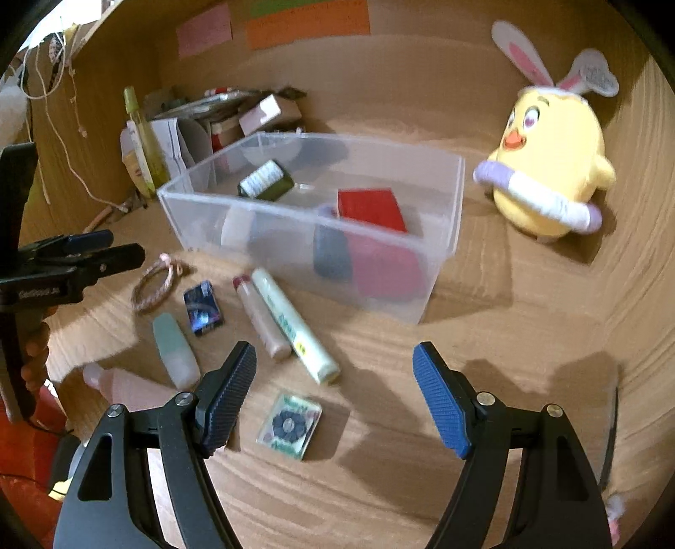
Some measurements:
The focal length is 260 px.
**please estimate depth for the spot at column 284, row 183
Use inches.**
10.4 inches

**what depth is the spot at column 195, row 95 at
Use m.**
0.376 metres

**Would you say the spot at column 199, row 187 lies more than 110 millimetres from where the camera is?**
yes

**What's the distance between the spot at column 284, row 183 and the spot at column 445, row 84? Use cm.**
26.0 centimetres

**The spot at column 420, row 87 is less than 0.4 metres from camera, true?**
yes

